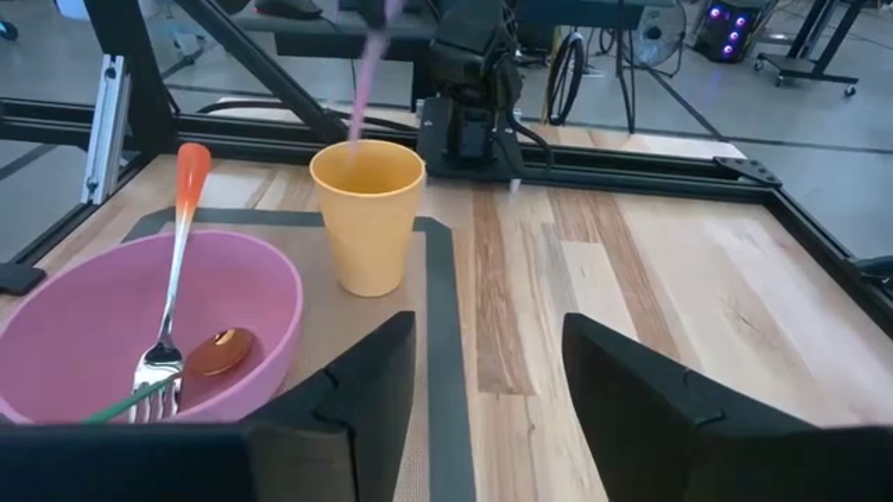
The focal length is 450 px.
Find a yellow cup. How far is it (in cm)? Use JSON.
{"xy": [367, 218], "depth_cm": 30.3}
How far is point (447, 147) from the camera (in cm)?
52.1
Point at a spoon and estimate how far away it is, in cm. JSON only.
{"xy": [214, 350], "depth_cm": 29.6}
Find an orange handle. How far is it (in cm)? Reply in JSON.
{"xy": [176, 272], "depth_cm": 28.5}
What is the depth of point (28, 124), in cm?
49.9
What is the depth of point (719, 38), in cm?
409.0
